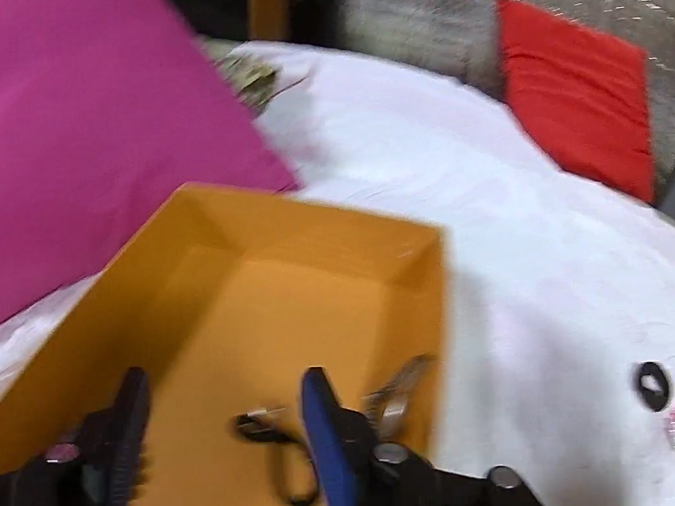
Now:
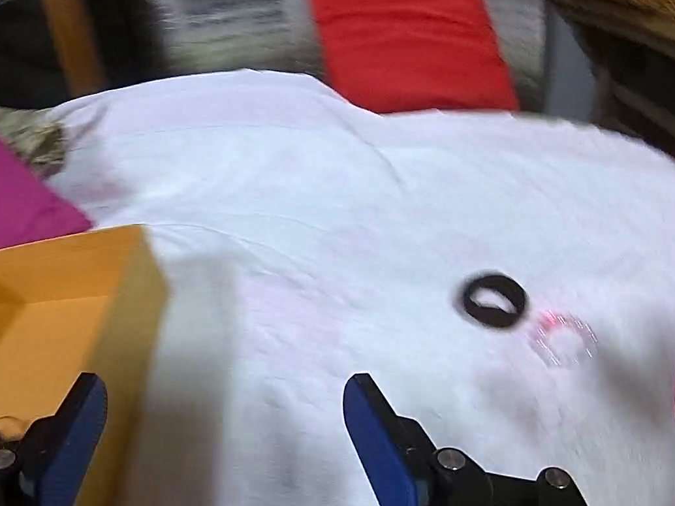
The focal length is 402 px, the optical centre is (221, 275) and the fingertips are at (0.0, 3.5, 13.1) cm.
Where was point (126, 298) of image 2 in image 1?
[430, 299]
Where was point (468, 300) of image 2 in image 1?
[639, 381]
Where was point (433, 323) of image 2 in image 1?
[616, 391]
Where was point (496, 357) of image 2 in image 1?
[646, 431]
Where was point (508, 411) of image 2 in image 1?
[647, 475]
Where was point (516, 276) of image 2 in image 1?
[666, 371]
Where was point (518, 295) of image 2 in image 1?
[665, 387]
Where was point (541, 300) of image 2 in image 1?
out of view
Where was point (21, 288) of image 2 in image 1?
[247, 238]
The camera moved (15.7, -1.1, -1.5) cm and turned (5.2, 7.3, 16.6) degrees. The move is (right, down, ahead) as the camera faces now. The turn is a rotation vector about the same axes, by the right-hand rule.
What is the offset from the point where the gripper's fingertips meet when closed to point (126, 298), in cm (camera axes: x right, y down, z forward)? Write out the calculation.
Match in image 1: (430, 299)
Lens distortion: too large to triangulate
Depth ≈ 22.7 cm
Right of the camera = (x - centre x) × depth / focal length = (126 - 221) × 22.7 / 402 = -5.4 cm
Down from the camera = (y - centre y) × depth / focal length = (298 - 275) × 22.7 / 402 = 1.3 cm
From the fingertips = (right, down, depth) - fingertips = (-5.4, 1.3, 22.7) - (0.0, 3.5, 13.1) = (-5.4, -2.2, 9.6) cm
Would closing now pinch that exact spot? no
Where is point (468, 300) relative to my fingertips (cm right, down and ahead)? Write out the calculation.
Match in image 1: (639, 381)
Lens distortion: too large to triangulate
Depth ≈ 22.6 cm
Right of the camera ≈ 16.1 cm
Down from the camera ≈ 1.7 cm
From the fingertips = (right, down, depth) - fingertips = (16.1, 1.7, 22.6) - (0.0, 3.5, 13.1) = (16.1, -1.8, 9.5) cm
Would closing now pinch that exact spot? no
